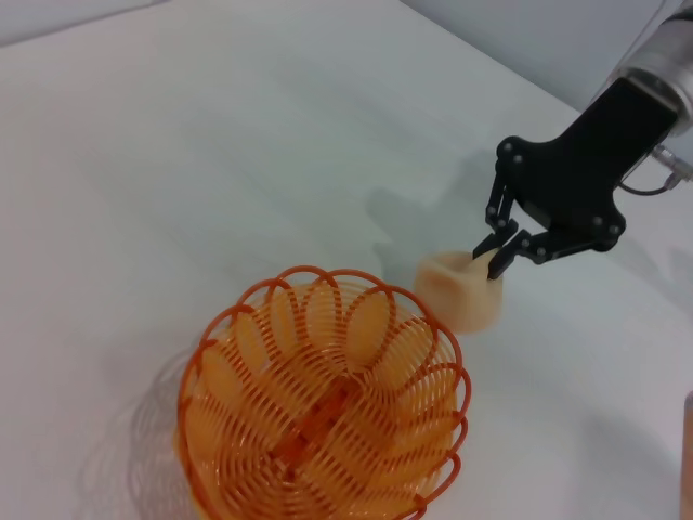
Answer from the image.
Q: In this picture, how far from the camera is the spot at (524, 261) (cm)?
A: 55.7 cm
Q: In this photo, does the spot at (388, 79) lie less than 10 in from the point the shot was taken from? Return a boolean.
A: false
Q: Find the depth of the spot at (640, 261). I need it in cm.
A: 63.9 cm
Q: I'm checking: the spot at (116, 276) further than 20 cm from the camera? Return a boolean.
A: true
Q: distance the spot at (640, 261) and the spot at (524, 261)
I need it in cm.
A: 15.7 cm
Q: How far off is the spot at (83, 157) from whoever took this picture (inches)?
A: 17.0 in
